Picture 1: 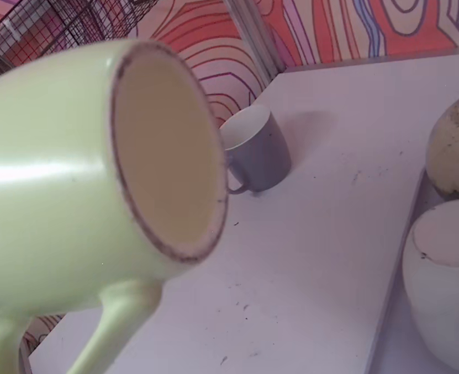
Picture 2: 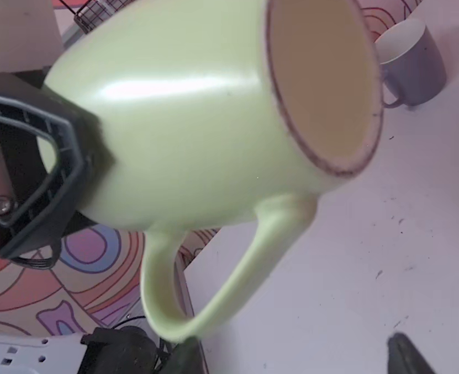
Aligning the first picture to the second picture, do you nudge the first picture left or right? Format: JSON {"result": "right"}
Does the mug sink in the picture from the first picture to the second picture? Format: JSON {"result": "no"}
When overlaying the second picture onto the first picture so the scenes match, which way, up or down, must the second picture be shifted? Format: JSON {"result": "down"}
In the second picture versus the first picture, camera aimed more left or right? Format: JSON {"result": "left"}
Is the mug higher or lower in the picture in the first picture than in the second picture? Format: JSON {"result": "lower"}
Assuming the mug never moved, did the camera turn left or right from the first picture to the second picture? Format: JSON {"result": "left"}
